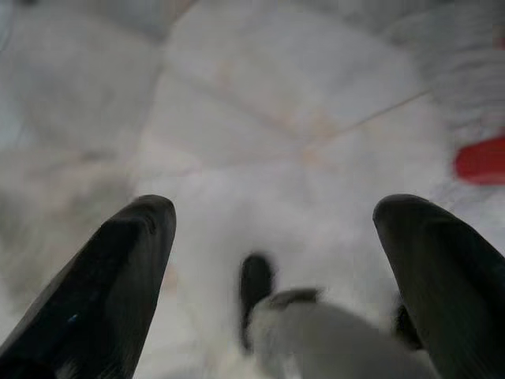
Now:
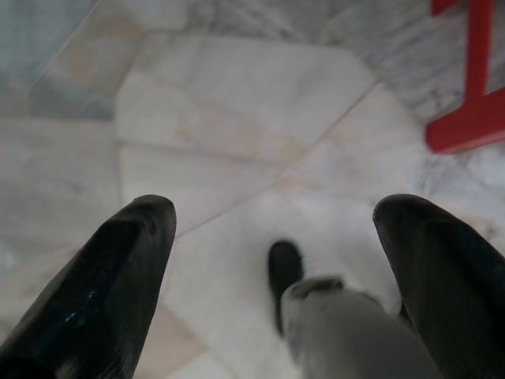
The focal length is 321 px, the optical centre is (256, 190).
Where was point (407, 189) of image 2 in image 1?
hidden
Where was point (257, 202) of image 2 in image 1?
[272, 166]
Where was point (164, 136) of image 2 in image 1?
[206, 74]
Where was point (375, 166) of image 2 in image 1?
[396, 171]
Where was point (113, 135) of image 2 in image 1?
[159, 57]
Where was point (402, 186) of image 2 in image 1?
hidden
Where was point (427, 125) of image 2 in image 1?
[460, 149]
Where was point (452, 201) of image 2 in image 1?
hidden
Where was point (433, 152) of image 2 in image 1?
[457, 177]
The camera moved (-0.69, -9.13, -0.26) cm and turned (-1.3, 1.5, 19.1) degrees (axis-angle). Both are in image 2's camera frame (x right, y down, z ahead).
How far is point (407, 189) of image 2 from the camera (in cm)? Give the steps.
In image 1: hidden, so can't triangulate
Depth by eye ≈ 65.4 cm
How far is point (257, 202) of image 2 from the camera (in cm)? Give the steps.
In image 1: (272, 166)
Lens distortion: small
Without the rotation = (272, 166) rotated by (1.3, -1.5, -19.1) degrees = (254, 156)
Disparity in y = 156 - 202 = -46 px
Pixels from centre = 156 - 190 = -34 px
Depth = (focal length · move down - pixels from centre · move ahead) / disparity = (321 · (-9.13) - (-34) · (-0.26)) / (-46) = (-2930.73 - 8.84) / (-46) = -2939.57 / (-46) = 63.9 cm
